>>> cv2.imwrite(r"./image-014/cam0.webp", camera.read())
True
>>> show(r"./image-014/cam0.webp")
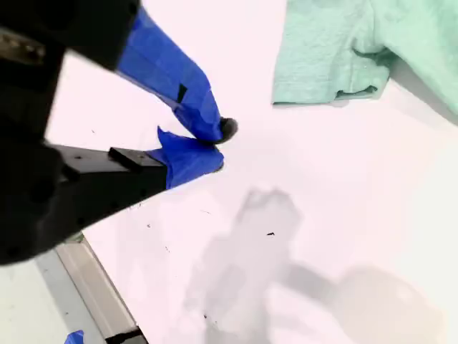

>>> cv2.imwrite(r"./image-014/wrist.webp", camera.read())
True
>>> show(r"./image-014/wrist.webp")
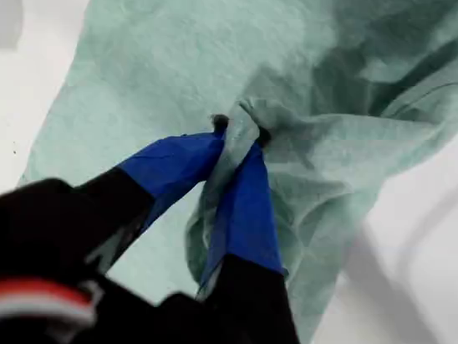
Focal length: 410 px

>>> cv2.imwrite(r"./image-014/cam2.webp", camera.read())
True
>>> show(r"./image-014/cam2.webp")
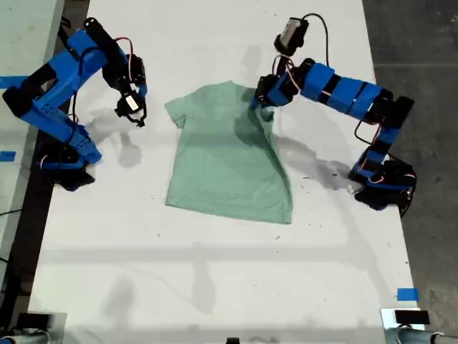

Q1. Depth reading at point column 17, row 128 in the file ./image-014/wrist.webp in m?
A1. 0.356

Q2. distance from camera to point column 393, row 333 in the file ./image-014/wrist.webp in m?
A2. 0.189

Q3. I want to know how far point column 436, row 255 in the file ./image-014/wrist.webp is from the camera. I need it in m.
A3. 0.170

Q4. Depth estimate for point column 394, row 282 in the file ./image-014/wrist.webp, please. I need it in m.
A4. 0.183

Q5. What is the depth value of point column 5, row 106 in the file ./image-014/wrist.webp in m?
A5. 0.361

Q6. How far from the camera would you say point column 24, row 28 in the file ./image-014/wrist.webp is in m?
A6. 0.326

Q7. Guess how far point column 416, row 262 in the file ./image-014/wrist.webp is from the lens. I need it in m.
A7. 0.175

